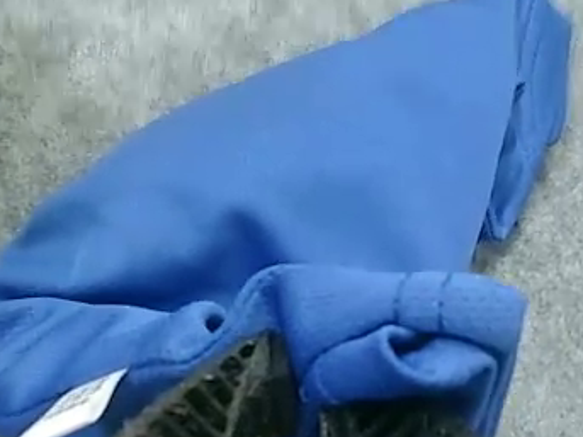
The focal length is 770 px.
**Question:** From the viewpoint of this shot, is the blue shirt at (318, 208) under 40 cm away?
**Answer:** yes

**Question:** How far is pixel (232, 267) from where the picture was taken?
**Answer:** approx. 18.5 cm

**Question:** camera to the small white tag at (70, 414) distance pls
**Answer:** approx. 14.1 cm

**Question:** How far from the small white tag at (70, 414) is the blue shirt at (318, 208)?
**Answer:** approx. 7.8 cm

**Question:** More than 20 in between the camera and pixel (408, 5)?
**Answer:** no

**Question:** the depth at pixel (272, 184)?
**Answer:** approx. 19.2 cm

